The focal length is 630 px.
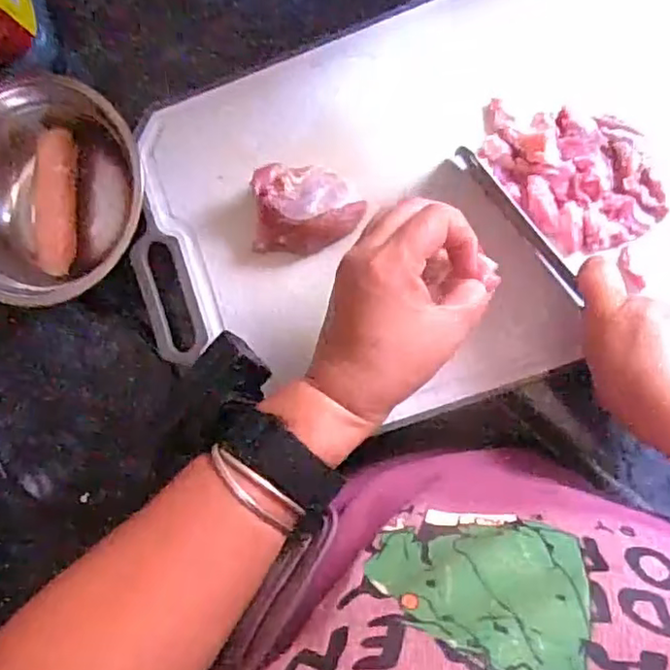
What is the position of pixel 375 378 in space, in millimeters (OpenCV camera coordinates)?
(19, 21, 302)

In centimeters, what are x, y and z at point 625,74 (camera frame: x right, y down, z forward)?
(18.6, -16.7, 40.4)

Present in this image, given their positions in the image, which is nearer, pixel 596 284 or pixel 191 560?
pixel 191 560

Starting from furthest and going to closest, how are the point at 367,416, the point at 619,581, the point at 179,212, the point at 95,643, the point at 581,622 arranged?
the point at 179,212, the point at 367,416, the point at 95,643, the point at 619,581, the point at 581,622

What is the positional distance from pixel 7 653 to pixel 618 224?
38.0 cm

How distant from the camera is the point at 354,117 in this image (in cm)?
41.0

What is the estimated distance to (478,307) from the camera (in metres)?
0.318

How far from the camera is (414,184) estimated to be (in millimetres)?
403

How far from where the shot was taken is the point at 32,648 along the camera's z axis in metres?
0.255

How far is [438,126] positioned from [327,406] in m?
0.211

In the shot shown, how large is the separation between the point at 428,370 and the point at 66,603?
19.3 cm

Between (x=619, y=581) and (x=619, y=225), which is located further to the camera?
(x=619, y=225)

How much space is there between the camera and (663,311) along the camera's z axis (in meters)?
0.325

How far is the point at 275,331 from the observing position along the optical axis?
1.363ft

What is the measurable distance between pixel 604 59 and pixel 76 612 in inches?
16.99

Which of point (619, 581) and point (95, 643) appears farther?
point (95, 643)

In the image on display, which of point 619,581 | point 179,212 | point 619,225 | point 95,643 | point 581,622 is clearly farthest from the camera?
point 179,212

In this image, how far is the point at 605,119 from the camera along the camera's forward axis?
38.7 cm

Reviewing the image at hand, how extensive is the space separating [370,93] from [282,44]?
87 mm

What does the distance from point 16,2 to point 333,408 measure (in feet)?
1.066

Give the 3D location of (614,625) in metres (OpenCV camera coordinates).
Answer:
(0.089, 0.093, 0.202)

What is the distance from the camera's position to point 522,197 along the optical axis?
0.384 m

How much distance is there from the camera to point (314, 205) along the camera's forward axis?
393 mm
